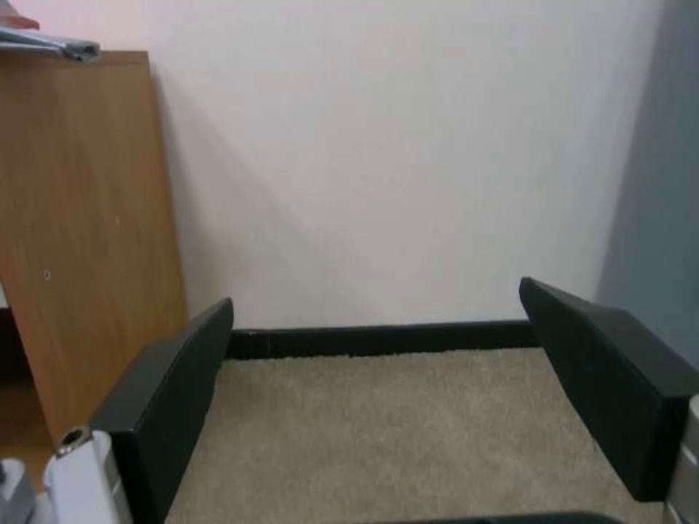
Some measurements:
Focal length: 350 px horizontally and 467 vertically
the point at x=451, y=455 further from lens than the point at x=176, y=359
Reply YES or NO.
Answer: YES
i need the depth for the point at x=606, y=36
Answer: about 0.586 m
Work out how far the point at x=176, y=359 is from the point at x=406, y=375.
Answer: about 0.653 m
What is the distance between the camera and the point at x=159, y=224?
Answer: about 0.581 m
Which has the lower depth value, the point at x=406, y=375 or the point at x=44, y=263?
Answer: the point at x=44, y=263
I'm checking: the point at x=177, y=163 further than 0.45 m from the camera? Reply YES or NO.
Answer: YES
